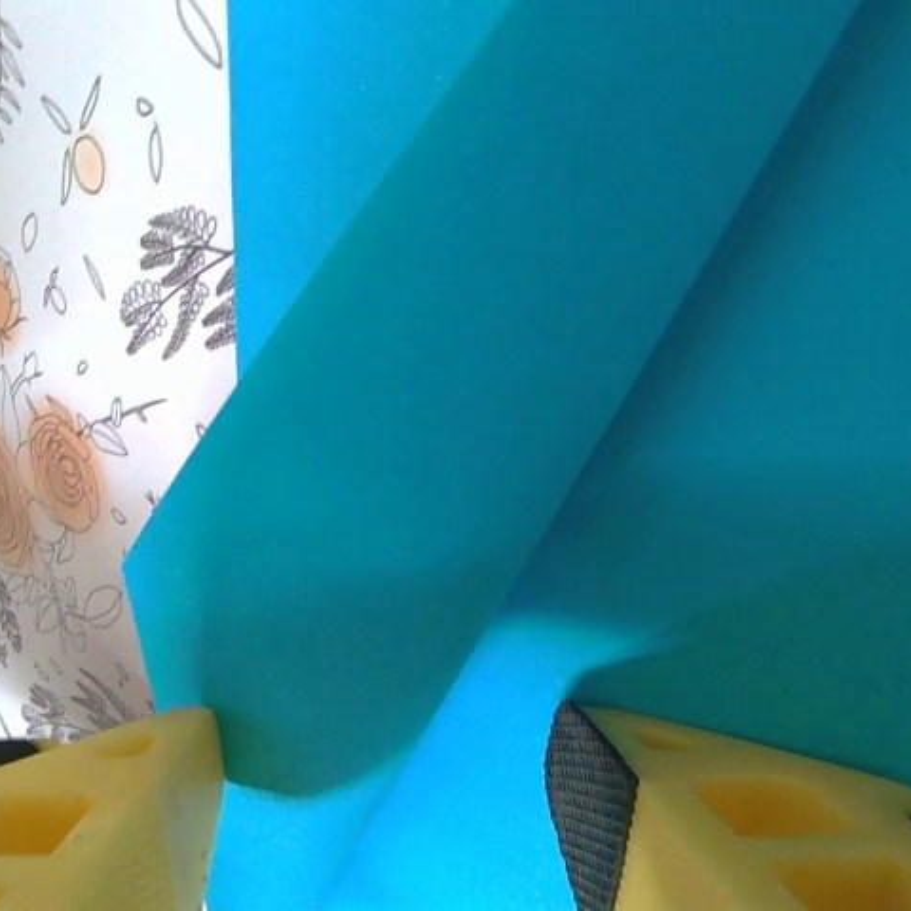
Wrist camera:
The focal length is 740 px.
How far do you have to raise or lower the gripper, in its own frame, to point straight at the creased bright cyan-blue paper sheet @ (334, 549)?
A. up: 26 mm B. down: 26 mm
A. up: 26 mm

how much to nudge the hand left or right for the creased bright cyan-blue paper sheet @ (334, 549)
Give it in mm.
Left: 7 mm

